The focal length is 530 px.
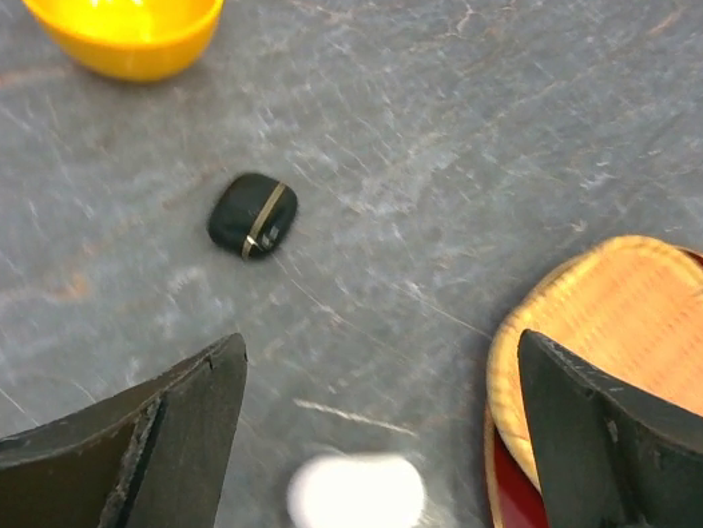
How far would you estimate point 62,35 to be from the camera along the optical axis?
0.295 m

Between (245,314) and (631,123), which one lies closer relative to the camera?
(245,314)

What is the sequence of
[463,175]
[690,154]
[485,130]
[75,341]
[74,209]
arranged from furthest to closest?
[690,154] > [485,130] > [463,175] > [74,209] > [75,341]

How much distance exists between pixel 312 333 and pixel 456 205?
0.141 metres

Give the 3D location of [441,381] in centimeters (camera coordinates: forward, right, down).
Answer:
(30.6, 5.4, 7.0)

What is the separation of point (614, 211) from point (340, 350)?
0.811 ft

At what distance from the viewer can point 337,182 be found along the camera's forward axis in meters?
0.354

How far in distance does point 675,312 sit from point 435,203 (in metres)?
0.178

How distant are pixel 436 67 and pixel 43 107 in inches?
10.97

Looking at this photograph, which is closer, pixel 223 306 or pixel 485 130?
pixel 223 306

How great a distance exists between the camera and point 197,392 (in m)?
0.111

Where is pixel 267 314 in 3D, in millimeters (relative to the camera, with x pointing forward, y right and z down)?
(304, -47, 29)

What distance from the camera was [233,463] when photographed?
0.266 metres

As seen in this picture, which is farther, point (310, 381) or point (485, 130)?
point (485, 130)

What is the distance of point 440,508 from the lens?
0.274 metres

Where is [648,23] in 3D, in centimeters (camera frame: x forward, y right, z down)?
(51.9, 30.4, -24.7)

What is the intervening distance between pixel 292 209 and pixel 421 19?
236 millimetres

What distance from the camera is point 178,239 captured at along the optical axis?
31.3 centimetres

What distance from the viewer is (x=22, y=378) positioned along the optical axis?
26.5 cm

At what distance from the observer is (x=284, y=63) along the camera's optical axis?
39.1 cm

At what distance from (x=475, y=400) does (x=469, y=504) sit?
0.058 metres

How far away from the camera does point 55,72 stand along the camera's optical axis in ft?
1.141

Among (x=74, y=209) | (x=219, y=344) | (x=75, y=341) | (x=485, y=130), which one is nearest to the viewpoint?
(x=219, y=344)
